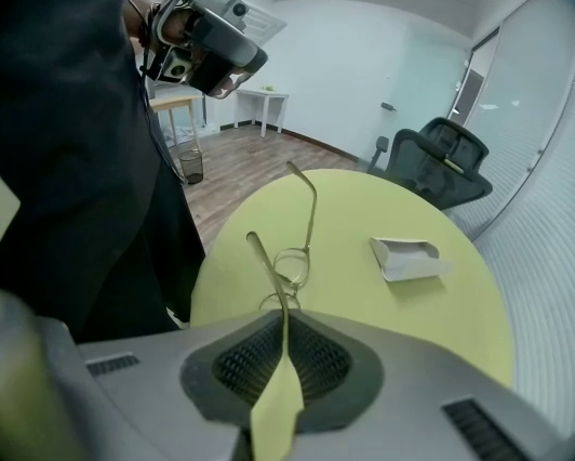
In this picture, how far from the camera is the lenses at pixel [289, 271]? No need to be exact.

0.24 meters.

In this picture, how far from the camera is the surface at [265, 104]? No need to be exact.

2.10 meters.

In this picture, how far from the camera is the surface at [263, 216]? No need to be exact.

0.30 meters.

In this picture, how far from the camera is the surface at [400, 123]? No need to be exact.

1.75 meters.

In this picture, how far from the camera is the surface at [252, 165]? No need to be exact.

1.82 meters.

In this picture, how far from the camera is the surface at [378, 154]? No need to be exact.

1.00 meters.

